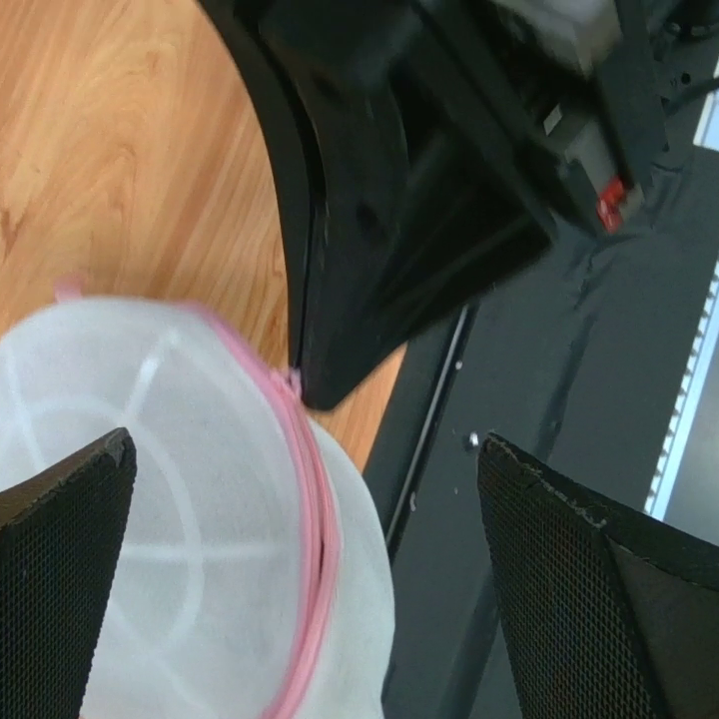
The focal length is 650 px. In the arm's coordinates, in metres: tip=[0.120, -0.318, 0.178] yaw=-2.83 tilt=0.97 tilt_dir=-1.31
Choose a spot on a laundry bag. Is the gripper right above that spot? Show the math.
Laundry bag: pixel (247, 620)
Going straight down, the gripper lands at: (294, 442)
Offset right in the picture ≈ -0.013 m
Offset up in the picture ≈ -0.054 m
Picture right, in the arm's axes = (cos(yaw), sin(yaw)) = (cos(-2.83), sin(-2.83)) = (-0.952, -0.307)
Picture up, in the arm's axes = (-sin(yaw), cos(yaw)) = (0.307, -0.952)
Move = offset right * picture right + offset up * picture up = -0.013 * (-0.952, -0.307) + (-0.054) * (0.307, -0.952) = (-0.004, 0.055) m
New position = tip + move = (0.120, -0.318) + (-0.004, 0.055) = (0.116, -0.263) m
Distance to move = sqrt((-0.004)^2 + 0.055^2) = 0.055 m
Lined up (within 0.02 m)? 0.055 >= 0.02, so no
